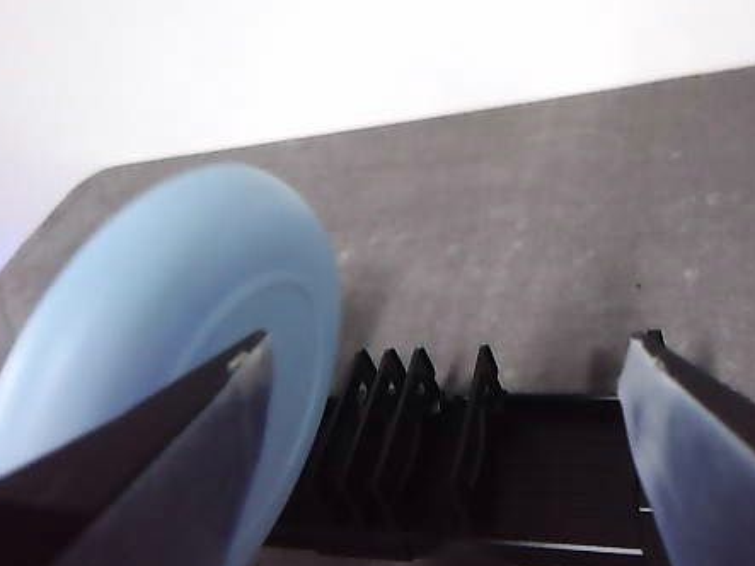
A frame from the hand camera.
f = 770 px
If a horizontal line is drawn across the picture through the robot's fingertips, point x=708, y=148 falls above it.
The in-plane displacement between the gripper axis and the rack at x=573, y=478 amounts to 8.0 centimeters right and 27.2 centimeters down.
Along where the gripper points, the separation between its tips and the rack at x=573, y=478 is 28.1 centimeters.
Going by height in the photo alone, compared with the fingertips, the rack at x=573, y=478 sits lower.
